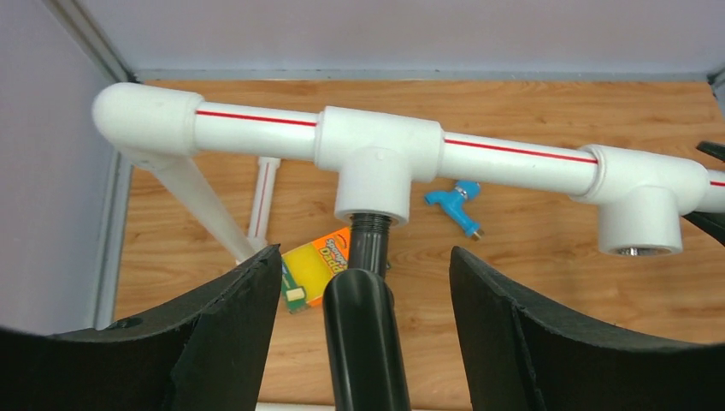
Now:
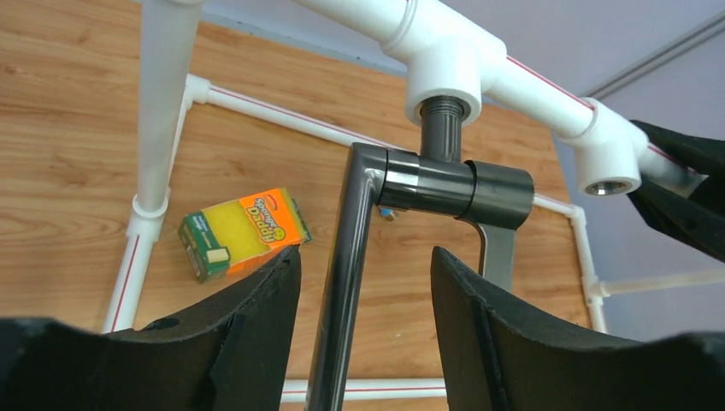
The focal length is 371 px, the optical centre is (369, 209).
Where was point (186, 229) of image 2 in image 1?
hidden
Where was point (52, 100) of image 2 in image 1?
hidden
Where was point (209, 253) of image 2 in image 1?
[288, 293]
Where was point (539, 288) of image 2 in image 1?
[696, 306]
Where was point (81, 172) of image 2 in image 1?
[203, 229]
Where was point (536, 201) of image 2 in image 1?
hidden
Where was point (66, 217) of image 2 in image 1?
[195, 266]
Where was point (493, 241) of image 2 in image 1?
moved
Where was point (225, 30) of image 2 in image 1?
[304, 82]
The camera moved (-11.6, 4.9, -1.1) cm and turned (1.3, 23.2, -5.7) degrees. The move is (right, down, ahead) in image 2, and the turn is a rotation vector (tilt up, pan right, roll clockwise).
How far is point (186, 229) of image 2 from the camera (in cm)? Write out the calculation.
In image 1: hidden, so can't triangulate
Depth ~ 41.1 cm
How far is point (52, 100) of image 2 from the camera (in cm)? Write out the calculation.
In image 1: hidden, so can't triangulate
Depth ~ 43.0 cm
